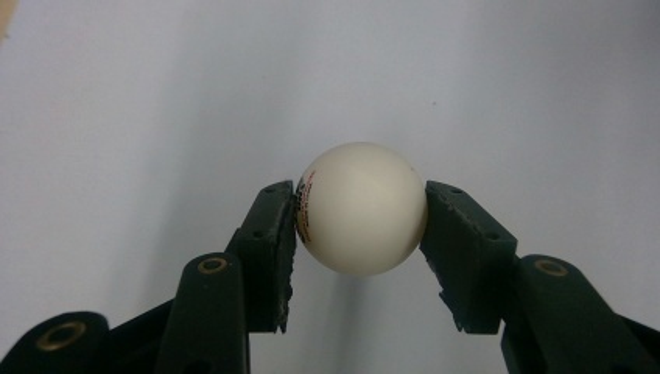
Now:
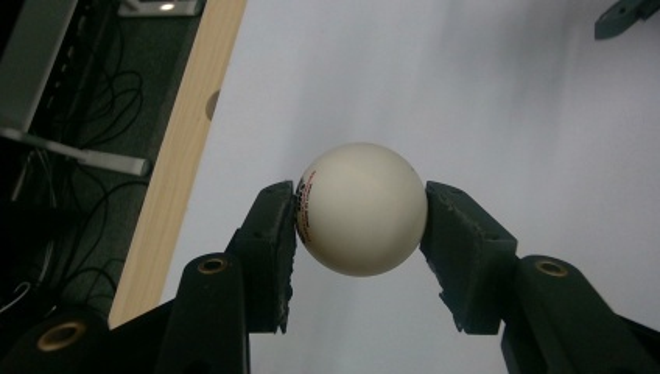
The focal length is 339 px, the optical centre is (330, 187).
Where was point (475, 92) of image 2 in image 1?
[582, 161]
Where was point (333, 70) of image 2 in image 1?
[257, 78]
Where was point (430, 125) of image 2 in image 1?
hidden
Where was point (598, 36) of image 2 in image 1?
moved
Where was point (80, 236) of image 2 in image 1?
out of view
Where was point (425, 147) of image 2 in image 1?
hidden
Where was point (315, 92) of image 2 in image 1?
[212, 126]
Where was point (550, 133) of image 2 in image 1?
out of view
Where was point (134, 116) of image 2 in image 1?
out of view
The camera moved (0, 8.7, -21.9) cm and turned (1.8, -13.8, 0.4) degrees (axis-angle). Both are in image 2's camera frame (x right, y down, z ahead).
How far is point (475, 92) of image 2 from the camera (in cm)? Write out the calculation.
Match in image 1: (582, 161)
Lens distortion: small
Without the rotation = (582, 161) rotated by (-1.8, 13.8, -0.4) degrees = (739, 164)
Disparity in x = 739 - 475 = 264 px
Pixels from centre = 739 - 330 = 409 px
Depth = (focal length * move right - pixels from centre * move ahead) / disparity = (339 * 0 - 409 * (-21.9)) / 264 = (0 - (-8957.1)) / 264 = 8957.1 / 264 = 33.9 cm
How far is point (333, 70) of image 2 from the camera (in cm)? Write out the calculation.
Match in image 1: (257, 78)
Lens distortion: small
Without the rotation = (257, 78) rotated by (-1.8, 13.8, -0.4) degrees = (339, 92)
Disparity in y = 92 - 70 = 22 px
Pixels from centre = 92 - 187 = -95 px
Depth = (focal length * move down - pixels from centre * move ahead) / disparity = (339 * 8.7 - (-95) * (-21.9)) / 22 = (2949.3 - 2080.5) / 22 = 868.8 / 22 = 39.5 cm
